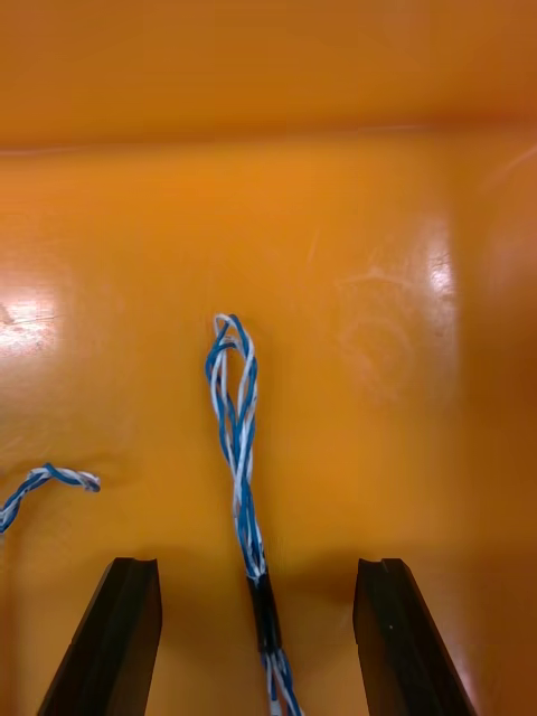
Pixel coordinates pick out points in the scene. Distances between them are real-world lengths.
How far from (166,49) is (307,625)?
12.8 centimetres

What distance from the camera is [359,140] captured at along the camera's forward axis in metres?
0.106

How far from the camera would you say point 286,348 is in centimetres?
10.6

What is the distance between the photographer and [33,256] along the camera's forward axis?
0.103m

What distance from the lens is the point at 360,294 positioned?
107mm

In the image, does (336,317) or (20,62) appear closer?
(20,62)

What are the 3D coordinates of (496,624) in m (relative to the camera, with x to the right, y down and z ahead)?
(0.059, 0.066, 0.108)

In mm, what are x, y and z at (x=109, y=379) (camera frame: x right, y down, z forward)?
(-35, 5, 104)

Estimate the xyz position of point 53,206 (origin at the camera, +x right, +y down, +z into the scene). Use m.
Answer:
(-0.048, -0.036, 0.103)

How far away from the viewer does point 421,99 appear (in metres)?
0.099

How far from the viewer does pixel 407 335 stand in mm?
107

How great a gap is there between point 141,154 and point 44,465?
0.076 meters

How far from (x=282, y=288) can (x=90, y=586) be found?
0.084m

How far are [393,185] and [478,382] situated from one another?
5.2cm

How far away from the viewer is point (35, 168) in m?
0.103

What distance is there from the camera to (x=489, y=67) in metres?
0.091

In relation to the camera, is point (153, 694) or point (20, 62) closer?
point (20, 62)

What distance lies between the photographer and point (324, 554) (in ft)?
0.348

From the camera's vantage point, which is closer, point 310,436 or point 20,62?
point 20,62

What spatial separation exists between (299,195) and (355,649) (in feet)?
0.365

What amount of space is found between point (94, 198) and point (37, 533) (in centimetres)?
8.0
